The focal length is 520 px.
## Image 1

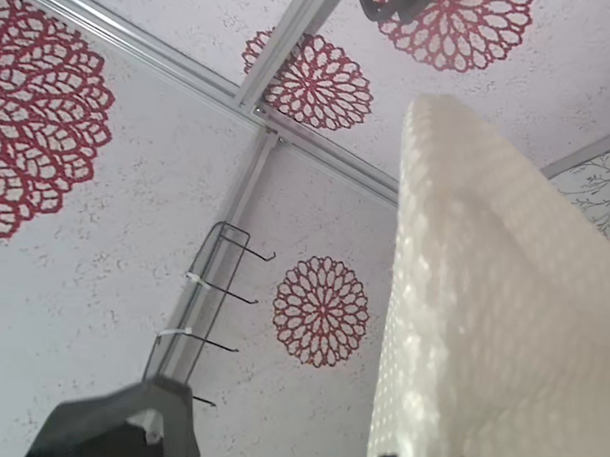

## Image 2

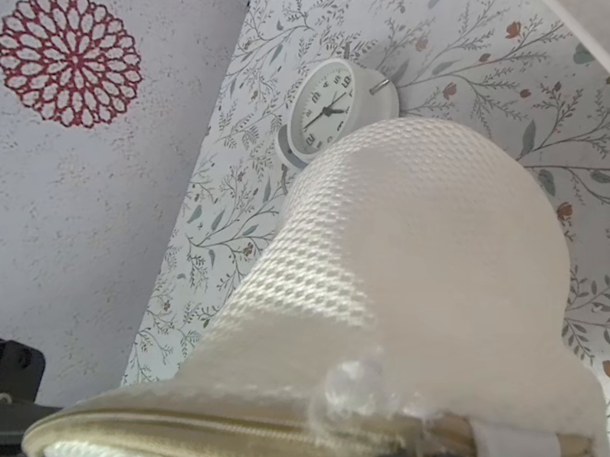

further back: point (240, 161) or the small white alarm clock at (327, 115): Point (240, 161)
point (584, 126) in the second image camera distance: 337 mm
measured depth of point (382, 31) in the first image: 670 mm
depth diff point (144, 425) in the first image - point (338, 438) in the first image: -611 mm
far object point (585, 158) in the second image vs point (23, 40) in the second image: Point (23, 40) in the second image
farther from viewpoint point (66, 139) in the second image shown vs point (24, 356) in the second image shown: Point (66, 139) in the second image shown
